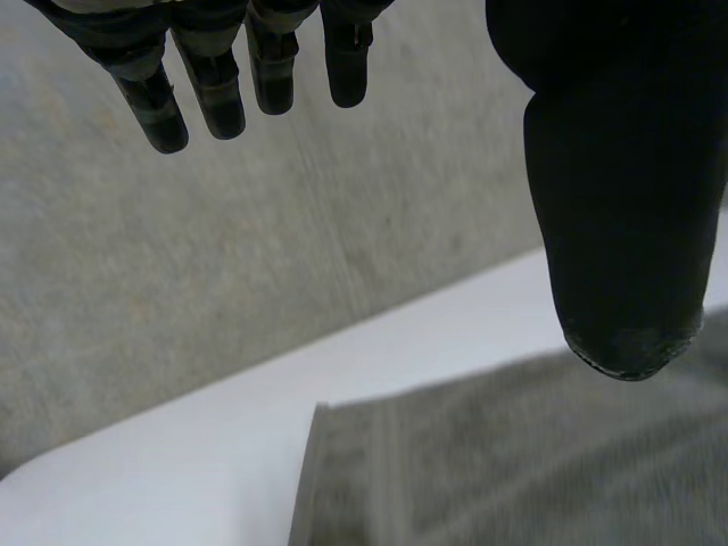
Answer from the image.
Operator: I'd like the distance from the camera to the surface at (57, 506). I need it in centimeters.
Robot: 51.3 cm
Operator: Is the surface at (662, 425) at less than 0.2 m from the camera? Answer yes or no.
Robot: No
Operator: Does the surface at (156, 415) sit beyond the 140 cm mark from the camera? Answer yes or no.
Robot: No
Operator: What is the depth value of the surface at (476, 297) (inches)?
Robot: 29.2 in
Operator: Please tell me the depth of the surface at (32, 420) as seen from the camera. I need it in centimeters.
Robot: 63.2 cm
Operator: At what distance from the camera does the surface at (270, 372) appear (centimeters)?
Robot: 68.6 cm
